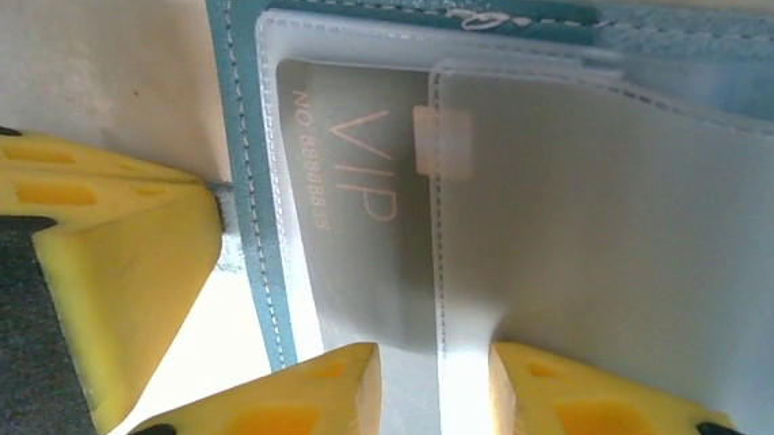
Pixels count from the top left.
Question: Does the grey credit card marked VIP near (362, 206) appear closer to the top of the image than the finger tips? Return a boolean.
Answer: True

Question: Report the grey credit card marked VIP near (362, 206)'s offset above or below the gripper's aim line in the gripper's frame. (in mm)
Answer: 29 millimeters up

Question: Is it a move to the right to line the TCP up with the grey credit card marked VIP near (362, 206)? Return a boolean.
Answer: False

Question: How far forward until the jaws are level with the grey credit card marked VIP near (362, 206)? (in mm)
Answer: ~6 millimeters

